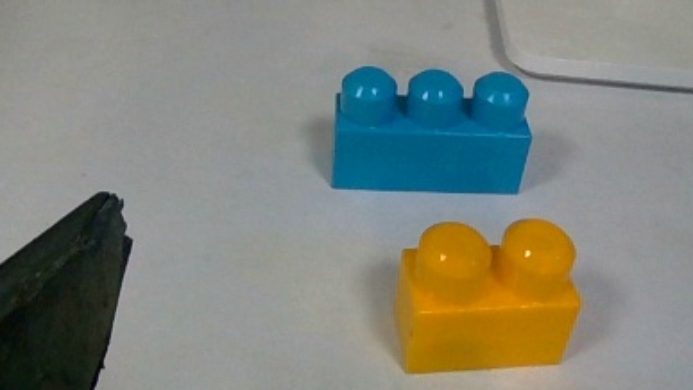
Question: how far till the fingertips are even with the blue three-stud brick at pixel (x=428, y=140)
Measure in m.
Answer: 0.21m in the pointing direction.

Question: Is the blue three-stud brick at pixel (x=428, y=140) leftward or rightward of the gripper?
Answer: Right.

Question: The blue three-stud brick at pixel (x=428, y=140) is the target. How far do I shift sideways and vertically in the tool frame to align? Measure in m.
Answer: Move the gripper 0.03m to the right and 0.13m down.

